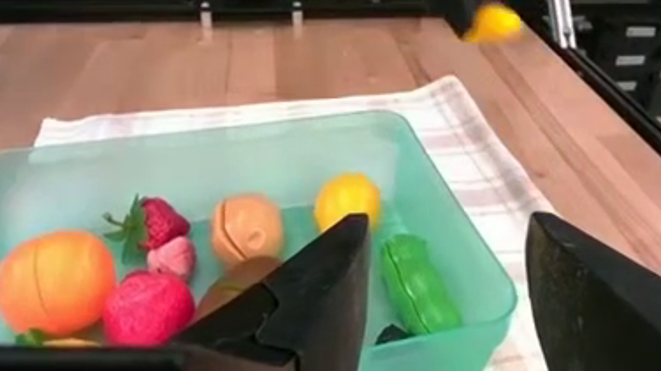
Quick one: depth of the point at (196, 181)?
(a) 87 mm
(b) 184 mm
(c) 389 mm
c
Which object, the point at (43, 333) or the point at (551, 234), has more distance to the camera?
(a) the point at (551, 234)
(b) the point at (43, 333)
b
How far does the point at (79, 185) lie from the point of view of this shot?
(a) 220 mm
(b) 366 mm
b
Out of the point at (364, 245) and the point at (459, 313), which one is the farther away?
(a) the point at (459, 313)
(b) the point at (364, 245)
a
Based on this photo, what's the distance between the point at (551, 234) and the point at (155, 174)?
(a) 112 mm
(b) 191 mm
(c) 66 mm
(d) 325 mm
d
